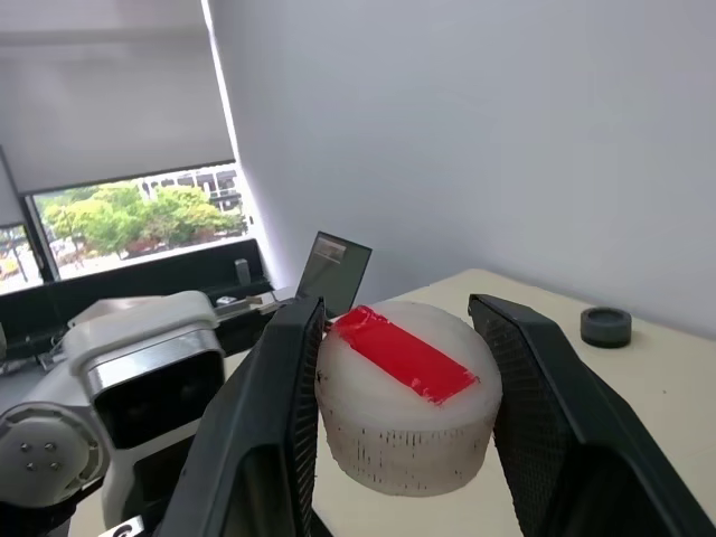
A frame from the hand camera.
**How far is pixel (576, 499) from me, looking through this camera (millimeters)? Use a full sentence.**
Looking through the camera, pixel (576, 499) is about 63 mm away.

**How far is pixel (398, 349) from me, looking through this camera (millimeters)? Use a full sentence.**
Looking through the camera, pixel (398, 349) is about 82 mm away.

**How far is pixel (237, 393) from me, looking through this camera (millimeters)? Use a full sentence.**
Looking through the camera, pixel (237, 393) is about 66 mm away.

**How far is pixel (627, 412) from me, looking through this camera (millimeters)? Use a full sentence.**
Looking through the camera, pixel (627, 412) is about 64 mm away.

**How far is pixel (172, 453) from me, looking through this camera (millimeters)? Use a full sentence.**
Looking through the camera, pixel (172, 453) is about 161 mm away.

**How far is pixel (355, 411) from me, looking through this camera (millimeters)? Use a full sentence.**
Looking through the camera, pixel (355, 411) is about 77 mm away.

